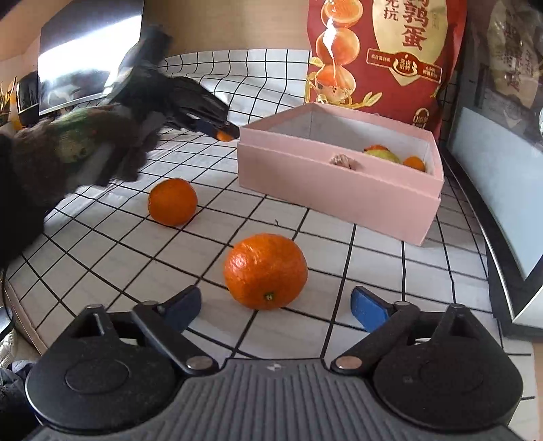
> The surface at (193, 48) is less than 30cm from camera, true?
no
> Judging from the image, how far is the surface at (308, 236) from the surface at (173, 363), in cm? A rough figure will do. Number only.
17
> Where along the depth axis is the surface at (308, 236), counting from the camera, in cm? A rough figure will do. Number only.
21
